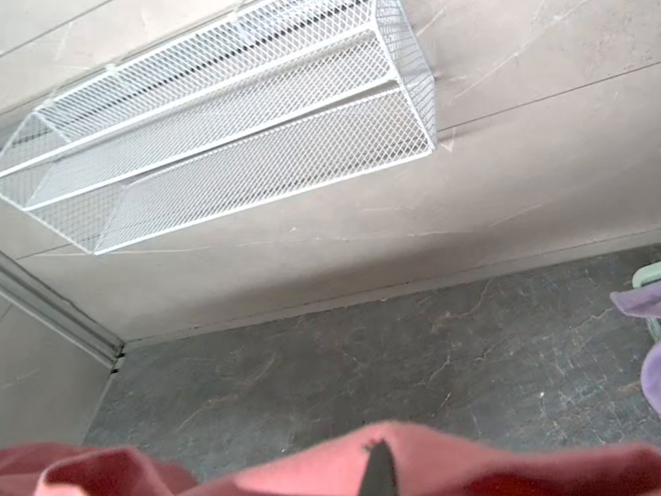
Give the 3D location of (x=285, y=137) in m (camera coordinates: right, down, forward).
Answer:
(-0.046, -0.114, 0.526)

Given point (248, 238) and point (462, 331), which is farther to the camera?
point (248, 238)

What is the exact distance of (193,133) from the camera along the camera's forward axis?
462 millimetres

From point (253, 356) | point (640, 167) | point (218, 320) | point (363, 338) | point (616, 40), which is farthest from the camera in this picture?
point (218, 320)

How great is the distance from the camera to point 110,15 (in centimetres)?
50.2

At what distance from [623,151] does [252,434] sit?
1.919 feet

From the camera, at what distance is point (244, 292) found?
0.831 m

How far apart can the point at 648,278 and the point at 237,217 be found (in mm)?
520

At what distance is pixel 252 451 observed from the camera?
68.4cm

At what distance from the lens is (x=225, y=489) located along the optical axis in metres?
0.121

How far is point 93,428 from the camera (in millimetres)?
878

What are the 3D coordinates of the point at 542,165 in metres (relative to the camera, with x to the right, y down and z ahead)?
(0.253, -0.092, 0.532)

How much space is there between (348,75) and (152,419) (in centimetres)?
63.7

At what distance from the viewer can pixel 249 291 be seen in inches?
32.60

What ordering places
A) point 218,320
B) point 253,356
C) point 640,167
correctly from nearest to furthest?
point 640,167
point 253,356
point 218,320

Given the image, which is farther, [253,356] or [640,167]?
[253,356]

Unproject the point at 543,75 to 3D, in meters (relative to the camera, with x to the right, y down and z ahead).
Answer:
(0.218, -0.166, 0.449)

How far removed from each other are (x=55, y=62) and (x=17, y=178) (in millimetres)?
124

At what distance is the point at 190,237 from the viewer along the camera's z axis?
0.748 m

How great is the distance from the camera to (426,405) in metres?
0.587

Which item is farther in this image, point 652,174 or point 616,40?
point 652,174

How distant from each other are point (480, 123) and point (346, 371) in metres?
0.362

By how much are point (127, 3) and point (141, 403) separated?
0.589 m
